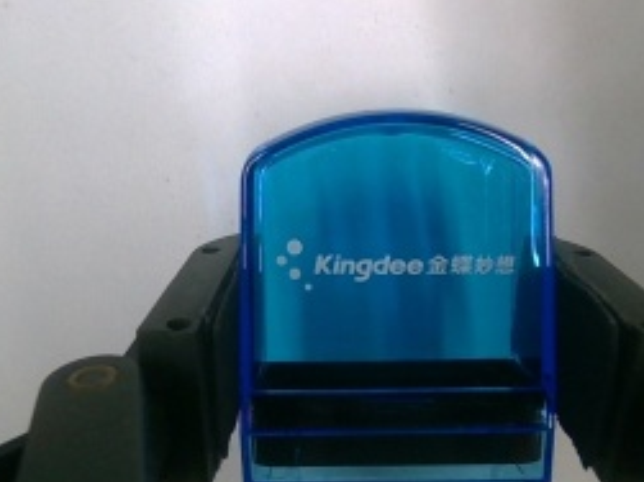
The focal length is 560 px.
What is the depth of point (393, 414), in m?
0.08
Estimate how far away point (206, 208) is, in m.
0.13
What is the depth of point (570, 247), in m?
0.10
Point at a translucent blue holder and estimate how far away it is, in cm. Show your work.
Position in the image: (396, 273)
Edges: (242, 301), (552, 301)
Size in the image = 552 - 242 = 310 px
True size: about 4.7 cm
Depth = focal length * true size / size in the image = 560 * 4.7 / 310 = 8.5 cm
